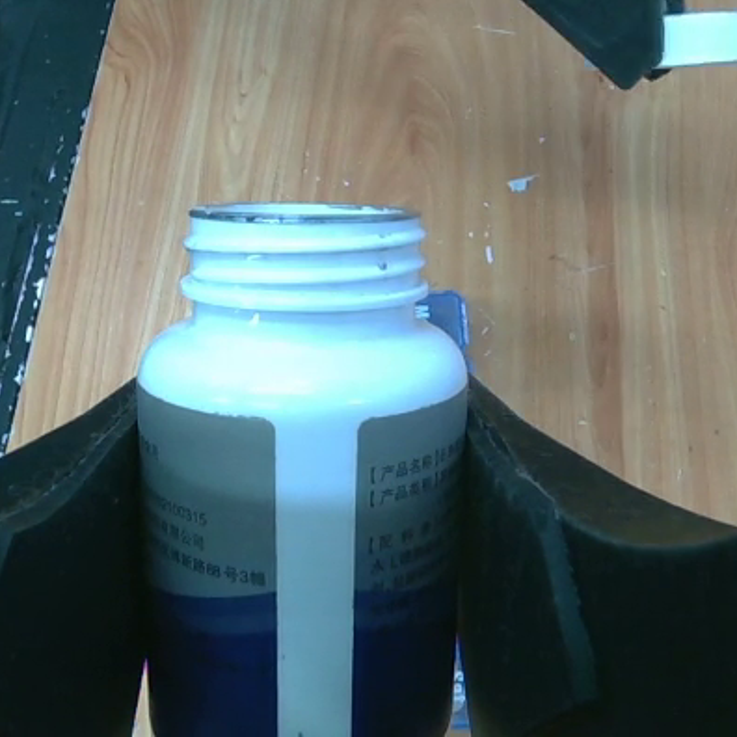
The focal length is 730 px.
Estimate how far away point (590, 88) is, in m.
0.379
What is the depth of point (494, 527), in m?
0.092
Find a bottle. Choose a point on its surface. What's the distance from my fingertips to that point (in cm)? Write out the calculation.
Where the fingertips would meet: at (309, 381), depth ≈ 14.9 cm
Bottle: at (302, 402), depth ≈ 8.9 cm
Ahead = object depth - fingertip depth = 8.9 - 14.9 = -6.0 cm
Right of the fingertips ≈ 0.2 cm
Down from the fingertips ≈ -0.5 cm
Total distance = √(ahead² + right² + down²) = √((-6.0)² + 0.2² + (-0.5)²) = 6.0 cm
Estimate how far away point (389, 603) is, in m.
0.095
